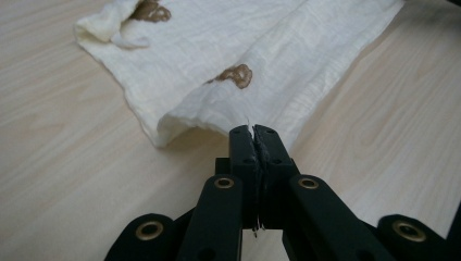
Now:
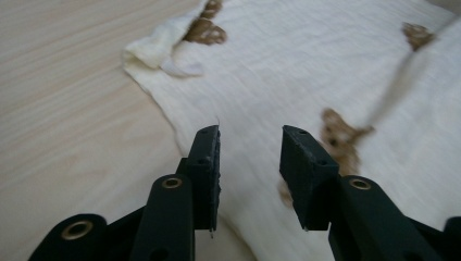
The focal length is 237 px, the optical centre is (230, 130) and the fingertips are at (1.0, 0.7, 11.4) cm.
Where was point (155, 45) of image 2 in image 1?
[105, 21]
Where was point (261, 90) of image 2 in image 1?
[199, 57]
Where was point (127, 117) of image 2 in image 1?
[82, 83]
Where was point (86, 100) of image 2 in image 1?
[43, 70]
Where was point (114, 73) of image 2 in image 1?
[69, 47]
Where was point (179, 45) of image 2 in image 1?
[128, 22]
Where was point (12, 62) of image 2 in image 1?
out of view
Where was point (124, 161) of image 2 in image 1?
[80, 116]
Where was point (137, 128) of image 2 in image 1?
[91, 91]
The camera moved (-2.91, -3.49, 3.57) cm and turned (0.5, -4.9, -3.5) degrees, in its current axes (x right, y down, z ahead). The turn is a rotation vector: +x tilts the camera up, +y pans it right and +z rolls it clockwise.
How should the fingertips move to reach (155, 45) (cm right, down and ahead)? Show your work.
Same point in image 1: (105, 21)
Lens distortion: small, but there's too little parallax to triangulate reliably
Estimated depth ≈ 19.8 cm
Right of the camera = (x - centre x) × depth / focal length = (155 - 230) × 19.8 / 237 = -6.3 cm
Down from the camera = (y - centre y) × depth / focal length = (45 - 130) × 19.8 / 237 = -7.1 cm
From the fingertips = (right, down, depth) - fingertips = (-6.3, -7.1, 19.8) - (1.0, 0.7, 11.4) = (-7.3, -7.8, 8.4) cm
Between the fingers? no
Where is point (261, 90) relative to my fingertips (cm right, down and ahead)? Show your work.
Same point in image 1: (199, 57)
Lens distortion: small
With the camera's turn undone = (199, 57) rotated by (-0.5, 4.9, 3.5) degrees = (224, 59)
Disparity in x = 224 - 261 = -37 px
Pixels from centre = 224 - 230 = -6 px
Depth = (focal length × move right - pixels from centre × move ahead) / disparity = (237 × (-2.91) - (-6) × 3.57) / (-37) = (-689.67 - (-21.42)) / (-37) = -668.25 / (-37) = 18.1 cm
Right of the camera = (x - centre x) × depth / focal length = (261 - 230) × 18.1 / 237 = 2.4 cm
Down from the camera = (y - centre y) × depth / focal length = (90 - 130) × 18.1 / 237 = -3.1 cm
From the fingertips = (right, down, depth) - fingertips = (2.4, -3.1, 18.1) - (1.0, 0.7, 11.4) = (1.4, -3.8, 6.7) cm
Between the fingers? no
